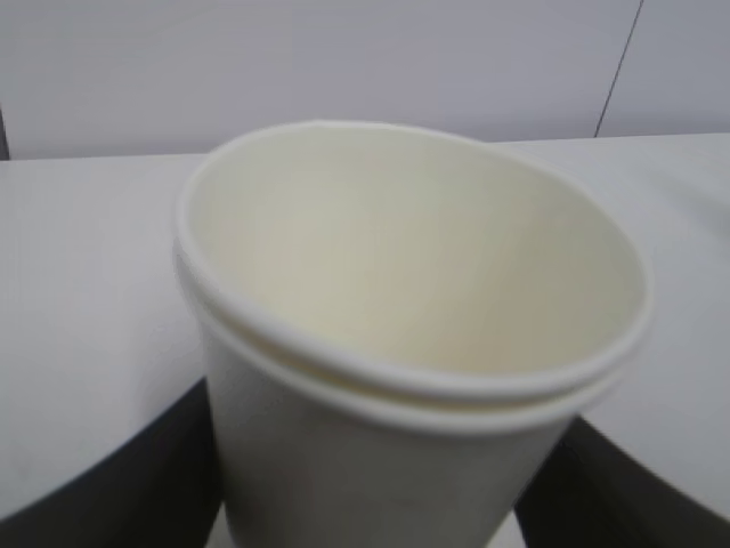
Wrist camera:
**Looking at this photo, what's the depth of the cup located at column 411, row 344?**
The depth is 13.5 centimeters.

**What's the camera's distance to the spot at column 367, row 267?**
The spot at column 367, row 267 sits about 12.5 centimeters away.

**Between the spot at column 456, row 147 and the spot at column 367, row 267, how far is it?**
Estimated: 3.2 centimeters.

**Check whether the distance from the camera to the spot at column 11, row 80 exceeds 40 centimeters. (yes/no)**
No.

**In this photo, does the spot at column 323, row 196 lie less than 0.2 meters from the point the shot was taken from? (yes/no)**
Yes.

